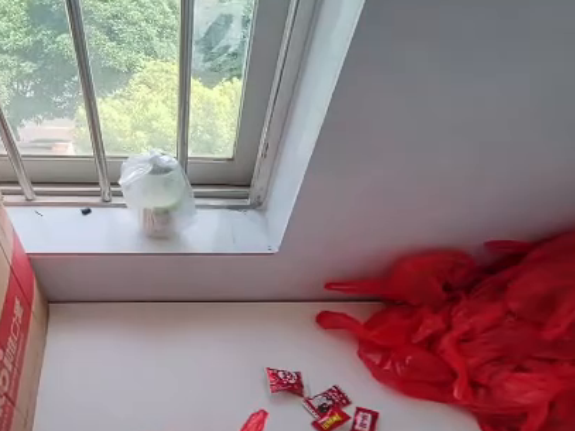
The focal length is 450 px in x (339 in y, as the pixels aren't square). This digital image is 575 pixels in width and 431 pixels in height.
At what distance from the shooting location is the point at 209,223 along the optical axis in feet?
2.516

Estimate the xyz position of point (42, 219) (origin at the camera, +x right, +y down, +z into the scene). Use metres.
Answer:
(-0.405, 0.001, 0.696)

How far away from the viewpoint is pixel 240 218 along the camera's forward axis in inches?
30.69

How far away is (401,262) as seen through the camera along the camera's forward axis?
0.755m

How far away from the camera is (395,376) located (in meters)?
0.675

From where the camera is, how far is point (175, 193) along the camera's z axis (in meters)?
0.647

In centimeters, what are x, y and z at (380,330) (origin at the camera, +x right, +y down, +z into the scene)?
(14.6, 23.8, 70.6)

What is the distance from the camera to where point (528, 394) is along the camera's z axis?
0.662 m

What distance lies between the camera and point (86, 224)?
0.703 m

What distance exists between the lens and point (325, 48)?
59.5 centimetres

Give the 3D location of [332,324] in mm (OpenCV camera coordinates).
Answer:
(80, 248, 770)

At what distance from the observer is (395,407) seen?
0.656 metres
